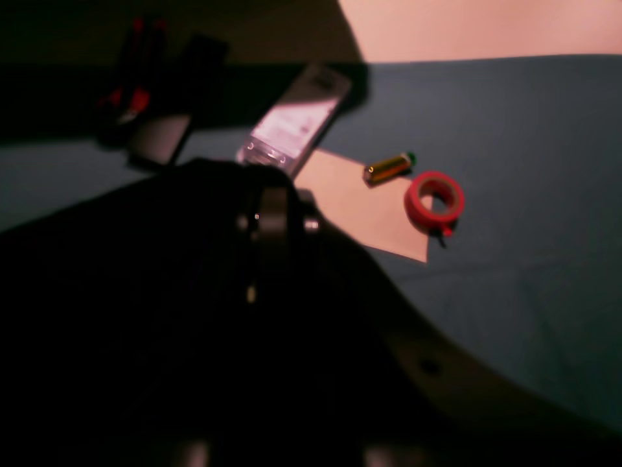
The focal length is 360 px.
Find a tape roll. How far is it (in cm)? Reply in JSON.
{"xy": [431, 183], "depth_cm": 29.6}
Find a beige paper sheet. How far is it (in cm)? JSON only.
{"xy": [365, 209], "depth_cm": 29.1}
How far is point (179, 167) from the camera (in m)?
0.286
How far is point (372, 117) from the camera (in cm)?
33.2
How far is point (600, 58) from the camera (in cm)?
40.5
